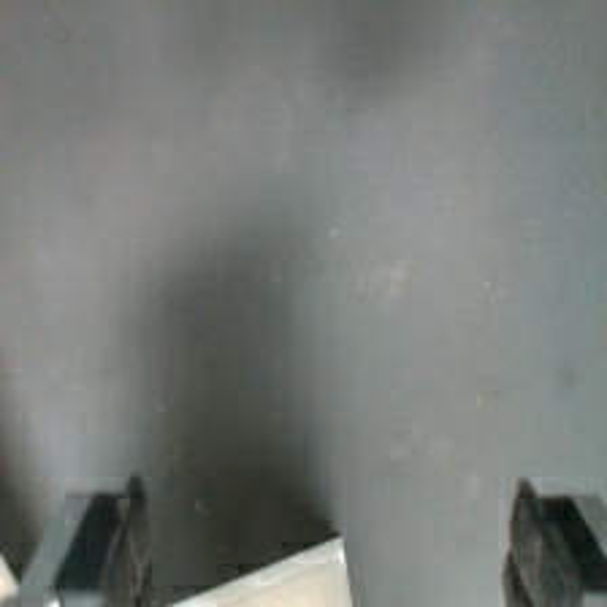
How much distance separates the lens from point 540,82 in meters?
0.111

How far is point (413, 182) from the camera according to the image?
116 millimetres

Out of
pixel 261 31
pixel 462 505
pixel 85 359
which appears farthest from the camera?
pixel 462 505

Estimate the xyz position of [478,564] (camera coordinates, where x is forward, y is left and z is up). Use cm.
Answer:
(17.6, -7.0, -6.1)

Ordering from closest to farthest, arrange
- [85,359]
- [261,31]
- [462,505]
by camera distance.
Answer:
1. [261,31]
2. [85,359]
3. [462,505]

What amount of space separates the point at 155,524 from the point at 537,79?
139 millimetres

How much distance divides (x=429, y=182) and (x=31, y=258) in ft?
0.346

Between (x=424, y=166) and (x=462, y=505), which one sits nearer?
(x=424, y=166)

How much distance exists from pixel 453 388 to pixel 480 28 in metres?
0.066

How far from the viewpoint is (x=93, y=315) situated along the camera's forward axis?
0.388 ft

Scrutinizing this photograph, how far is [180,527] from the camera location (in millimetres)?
149

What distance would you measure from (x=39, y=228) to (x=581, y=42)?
0.139 metres

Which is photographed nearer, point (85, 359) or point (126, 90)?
point (126, 90)

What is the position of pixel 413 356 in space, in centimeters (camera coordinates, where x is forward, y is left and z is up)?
(13.6, -3.3, -1.0)

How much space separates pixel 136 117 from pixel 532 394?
0.435 feet

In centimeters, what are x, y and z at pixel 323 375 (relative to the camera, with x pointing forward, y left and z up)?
(13.4, -0.5, -1.4)

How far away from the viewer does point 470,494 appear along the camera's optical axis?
161 millimetres

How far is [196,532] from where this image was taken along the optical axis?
0.151 meters

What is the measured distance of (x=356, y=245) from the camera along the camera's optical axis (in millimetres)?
120

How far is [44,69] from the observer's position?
97 millimetres

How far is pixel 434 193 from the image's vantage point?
118mm

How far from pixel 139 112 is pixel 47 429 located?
6.7cm
